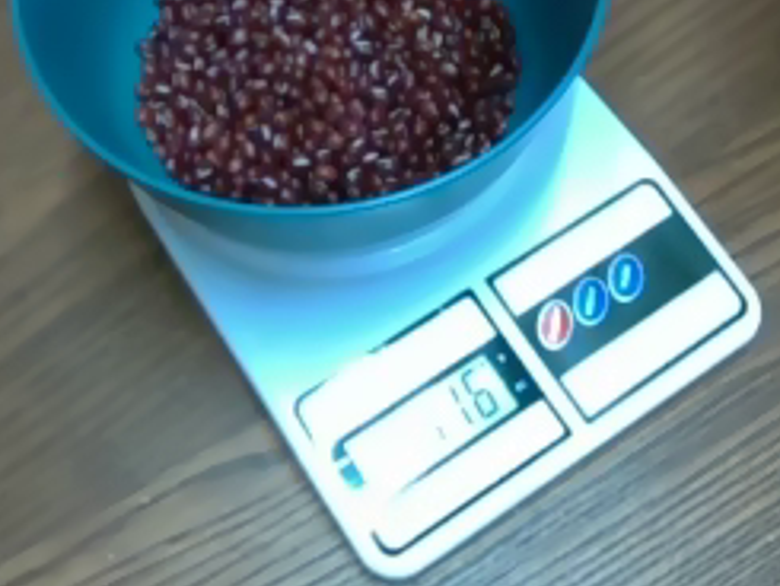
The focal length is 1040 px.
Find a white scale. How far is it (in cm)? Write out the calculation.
Pixel: (460, 351)
Opposite edges: (260, 396), (644, 151)
Size in the image = √((644 − 260)² + (396 − 151)²) = 456 px
True size ≈ 15.2 cm
Depth = focal length × true size / size in the image = 1040 × 15.2 / 456 = 34.7 cm
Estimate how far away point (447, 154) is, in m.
0.324
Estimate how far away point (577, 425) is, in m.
0.323
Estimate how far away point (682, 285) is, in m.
0.338
